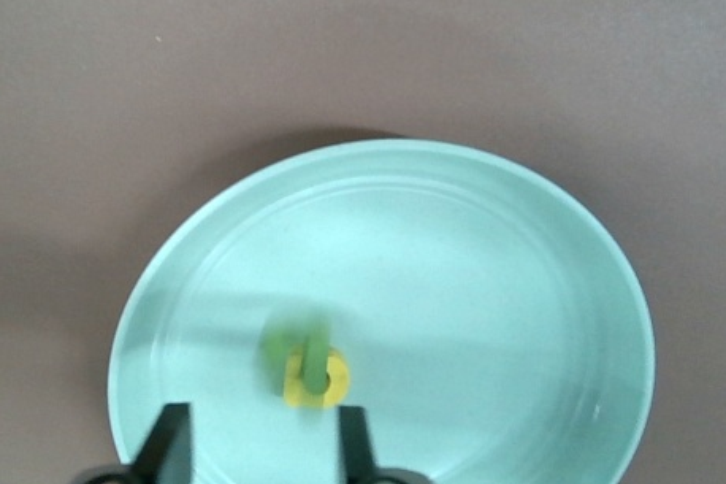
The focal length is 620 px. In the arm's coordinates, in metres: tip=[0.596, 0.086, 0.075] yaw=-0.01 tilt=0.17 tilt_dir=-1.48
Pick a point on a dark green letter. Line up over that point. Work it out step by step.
Dark green letter: pixel (284, 353)
Going straight down, the gripper lands at: (272, 321)
Gap right in the picture ≈ 0.004 m
Gap up in the picture ≈ -0.014 m
Picture right, in the arm's axes = (cos(yaw), sin(yaw)) = (cos(-0.01), sin(-0.01)) = (1.000, -0.010)
Picture up, in the arm's axes = (-sin(yaw), cos(yaw)) = (0.010, 1.000)
Move = gap right × picture right + gap up × picture up = 0.004 × (1.000, -0.010) + (-0.014) × (0.010, 1.000) = (0.004, -0.014) m
Target = tip + move = (0.596, 0.086) + (0.004, -0.014) = (0.600, 0.072) m
Length of the move = √(0.004² + (-0.014)²) = 0.015 m
Lined up to begin with (within 0.02 m)? 0.015 < 0.02, so yes
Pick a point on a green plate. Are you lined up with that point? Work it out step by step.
Green plate: pixel (509, 295)
Going straight down, the gripper lands at: (272, 321)
Gap right in the picture ≈ 0.090 m
Gap up in the picture ≈ 0.009 m
Picture right, in the arm's axes = (cos(yaw), sin(yaw)) = (cos(-0.01), sin(-0.01)) = (1.000, -0.010)
Picture up, in the arm's axes = (-sin(yaw), cos(yaw)) = (0.010, 1.000)
Move = gap right × picture right + gap up × picture up = 0.090 × (1.000, -0.010) + 0.009 × (0.010, 1.000) = (0.090, 0.008) m
Target = tip + move = (0.596, 0.086) + (0.090, 0.008) = (0.686, 0.094) m
Length of the move = √(0.090² + 0.008²) = 0.090 m
Lined up (within 0.02 m)? 0.090 ≥ 0.02, so no
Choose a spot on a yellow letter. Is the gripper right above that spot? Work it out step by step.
Yellow letter: pixel (338, 376)
Going straight down, the gripper lands at: (272, 321)
Gap right in the picture ≈ 0.024 m
Gap up in the picture ≈ -0.021 m
Picture right, in the arm's axes = (cos(yaw), sin(yaw)) = (cos(-0.01), sin(-0.01)) = (1.000, -0.010)
Picture up, in the arm's axes = (-sin(yaw), cos(yaw)) = (0.010, 1.000)
Move = gap right × picture right + gap up × picture up = 0.024 × (1.000, -0.010) + (-0.021) × (0.010, 1.000) = (0.024, -0.021) m
Target = tip + move = (0.596, 0.086) + (0.024, -0.021) = (0.620, 0.065) m
Length of the move = √(0.024² + (-0.021)²) = 0.032 m
Lined up (within 0.02 m)? 0.032 ≥ 0.02, so no
